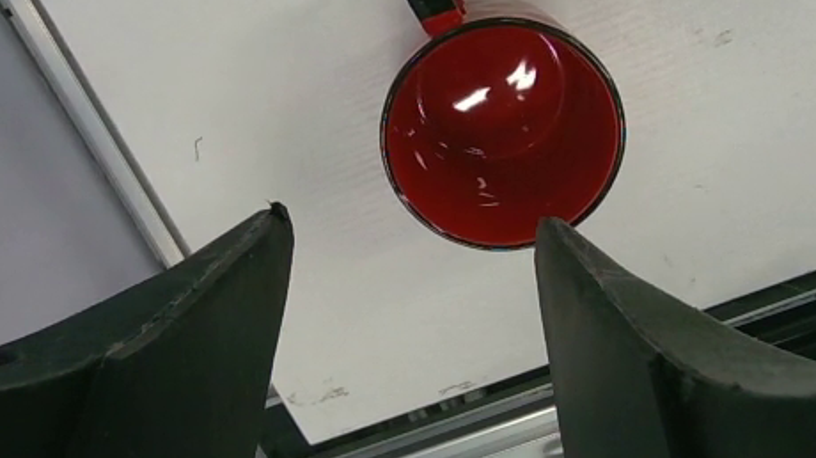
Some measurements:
> From the tips of the fingers, how far is it to the red mug near (502, 134)?
8 inches
